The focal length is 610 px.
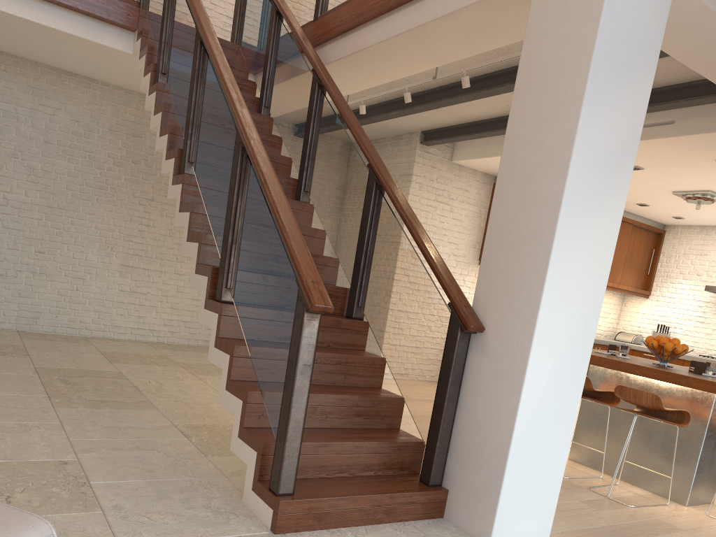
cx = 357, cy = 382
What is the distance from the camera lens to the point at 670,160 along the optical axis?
19.5 feet

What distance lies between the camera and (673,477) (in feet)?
14.3

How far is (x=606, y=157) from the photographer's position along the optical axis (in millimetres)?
2812

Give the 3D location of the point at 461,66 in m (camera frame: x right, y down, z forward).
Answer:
(0.85, -2.62, 5.05)

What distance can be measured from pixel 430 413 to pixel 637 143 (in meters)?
1.66

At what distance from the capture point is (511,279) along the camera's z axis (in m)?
2.95

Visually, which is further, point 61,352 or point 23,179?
point 23,179

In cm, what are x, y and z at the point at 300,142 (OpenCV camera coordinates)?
(-45, -187, 477)

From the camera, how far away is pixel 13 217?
6597 millimetres

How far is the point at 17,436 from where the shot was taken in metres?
3.43

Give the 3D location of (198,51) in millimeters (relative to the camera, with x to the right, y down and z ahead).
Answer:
(-1051, -2186, 4029)

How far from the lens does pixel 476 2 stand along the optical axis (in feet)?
11.7

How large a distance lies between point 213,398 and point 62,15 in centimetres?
357

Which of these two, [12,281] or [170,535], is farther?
[12,281]

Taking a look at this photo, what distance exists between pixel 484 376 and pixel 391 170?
5.35 metres

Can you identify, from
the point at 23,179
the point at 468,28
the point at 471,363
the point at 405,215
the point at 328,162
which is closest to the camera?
the point at 471,363

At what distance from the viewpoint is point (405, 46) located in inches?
172

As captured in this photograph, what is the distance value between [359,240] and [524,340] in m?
1.49

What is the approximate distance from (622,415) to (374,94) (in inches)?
142

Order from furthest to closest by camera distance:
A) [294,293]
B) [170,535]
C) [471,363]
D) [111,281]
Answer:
[111,281]
[471,363]
[294,293]
[170,535]

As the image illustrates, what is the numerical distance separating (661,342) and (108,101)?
6.24 metres

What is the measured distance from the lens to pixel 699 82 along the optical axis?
4.54 meters

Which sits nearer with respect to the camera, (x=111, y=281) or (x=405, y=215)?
(x=405, y=215)
